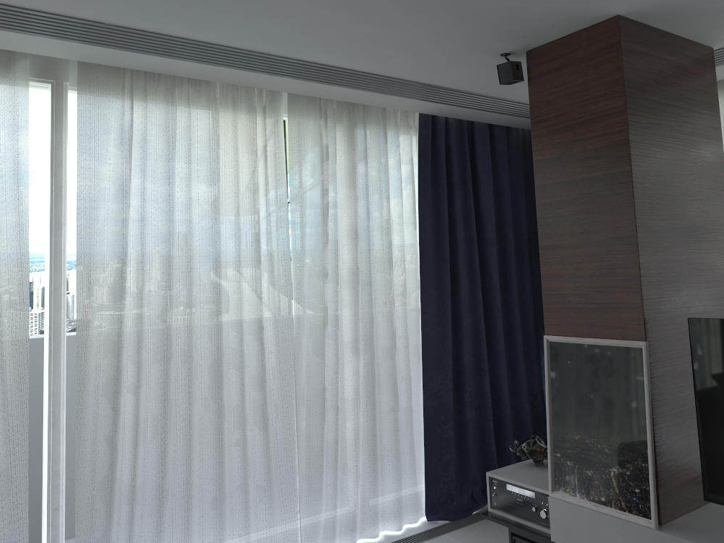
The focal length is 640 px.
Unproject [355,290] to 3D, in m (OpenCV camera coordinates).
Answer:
(-0.04, 0.11, 3.76)

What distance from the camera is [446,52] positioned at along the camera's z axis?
116 inches

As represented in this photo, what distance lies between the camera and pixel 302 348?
3587 millimetres

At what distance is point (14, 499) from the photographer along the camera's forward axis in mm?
2823

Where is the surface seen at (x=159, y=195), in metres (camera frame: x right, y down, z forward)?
(-1.01, -0.38, 3.16)

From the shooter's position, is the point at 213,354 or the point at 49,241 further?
the point at 213,354

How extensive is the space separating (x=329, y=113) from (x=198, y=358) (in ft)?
5.21

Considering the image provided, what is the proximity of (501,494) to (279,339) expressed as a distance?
137 cm

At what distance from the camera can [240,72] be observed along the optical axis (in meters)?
3.13

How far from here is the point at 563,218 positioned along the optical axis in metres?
2.85

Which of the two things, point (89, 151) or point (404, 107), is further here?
point (404, 107)

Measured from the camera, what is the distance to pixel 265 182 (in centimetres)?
345

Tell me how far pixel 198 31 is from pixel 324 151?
3.97 ft

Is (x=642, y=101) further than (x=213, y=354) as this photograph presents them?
No

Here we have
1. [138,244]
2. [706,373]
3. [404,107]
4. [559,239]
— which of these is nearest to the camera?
[706,373]

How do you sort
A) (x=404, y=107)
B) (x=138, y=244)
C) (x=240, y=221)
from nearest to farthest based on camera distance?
(x=138, y=244) < (x=240, y=221) < (x=404, y=107)

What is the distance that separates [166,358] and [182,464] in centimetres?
53

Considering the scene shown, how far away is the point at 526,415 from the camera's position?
14.9 feet

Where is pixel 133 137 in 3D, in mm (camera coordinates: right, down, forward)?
(-1130, -663, 3110)

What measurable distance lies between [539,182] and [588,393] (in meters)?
0.96

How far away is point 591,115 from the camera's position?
2.70m

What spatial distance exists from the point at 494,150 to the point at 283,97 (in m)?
1.62

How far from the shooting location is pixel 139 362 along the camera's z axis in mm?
3065
